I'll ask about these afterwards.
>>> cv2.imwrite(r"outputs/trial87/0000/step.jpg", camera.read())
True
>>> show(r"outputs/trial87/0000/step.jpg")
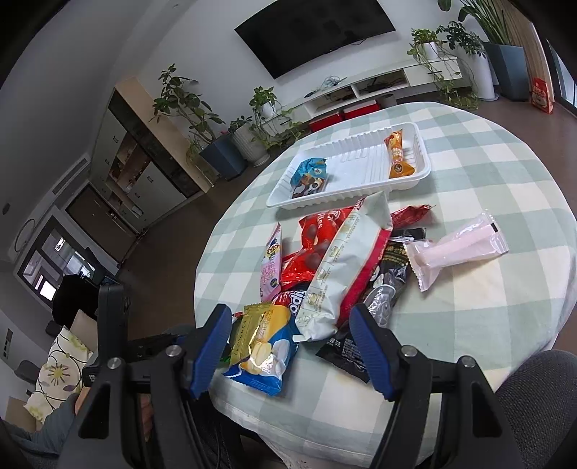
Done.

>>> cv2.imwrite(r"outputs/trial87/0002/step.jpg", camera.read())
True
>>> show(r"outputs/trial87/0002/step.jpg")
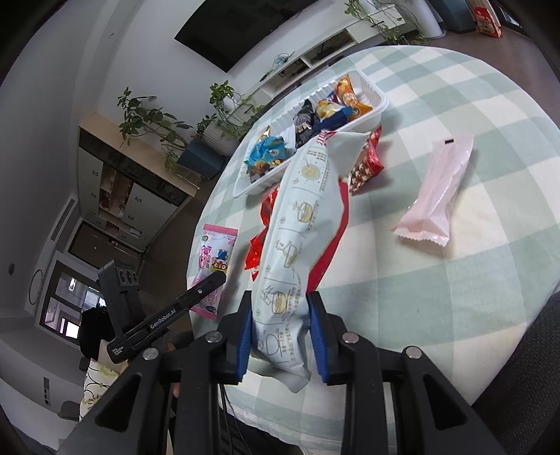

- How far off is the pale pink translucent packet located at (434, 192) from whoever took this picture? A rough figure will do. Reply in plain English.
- The pale pink translucent packet located at (434, 192) sits 12 centimeters from the camera.
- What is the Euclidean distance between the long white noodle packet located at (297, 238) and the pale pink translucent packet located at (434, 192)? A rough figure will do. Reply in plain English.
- The distance of the long white noodle packet located at (297, 238) from the pale pink translucent packet located at (434, 192) is about 10 centimeters.
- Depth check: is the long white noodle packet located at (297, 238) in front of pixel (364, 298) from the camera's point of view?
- Yes.
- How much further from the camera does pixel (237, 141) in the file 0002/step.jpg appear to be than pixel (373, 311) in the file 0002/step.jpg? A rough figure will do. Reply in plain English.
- Along the optical axis, pixel (237, 141) in the file 0002/step.jpg is offset behind pixel (373, 311) in the file 0002/step.jpg by 206 centimeters.
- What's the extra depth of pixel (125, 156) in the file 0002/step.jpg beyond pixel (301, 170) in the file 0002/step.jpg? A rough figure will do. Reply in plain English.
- The front-to-back separation from pixel (301, 170) in the file 0002/step.jpg back to pixel (125, 156) in the file 0002/step.jpg is 224 centimeters.
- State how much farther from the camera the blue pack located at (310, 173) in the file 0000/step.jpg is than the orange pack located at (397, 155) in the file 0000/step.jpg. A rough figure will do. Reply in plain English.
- Subtracting the depth of the orange pack located at (397, 155) in the file 0000/step.jpg from that of the blue pack located at (310, 173) in the file 0000/step.jpg gives 7 centimeters.
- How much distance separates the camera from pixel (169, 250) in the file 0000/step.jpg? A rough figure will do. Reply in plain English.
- Relative to the camera, pixel (169, 250) in the file 0000/step.jpg sits at a depth of 244 centimeters.
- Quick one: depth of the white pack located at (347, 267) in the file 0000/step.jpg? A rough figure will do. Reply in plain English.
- The white pack located at (347, 267) in the file 0000/step.jpg sits 18 centimeters from the camera.
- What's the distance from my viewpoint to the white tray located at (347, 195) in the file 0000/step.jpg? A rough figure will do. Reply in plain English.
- The white tray located at (347, 195) in the file 0000/step.jpg sits 31 centimeters from the camera.
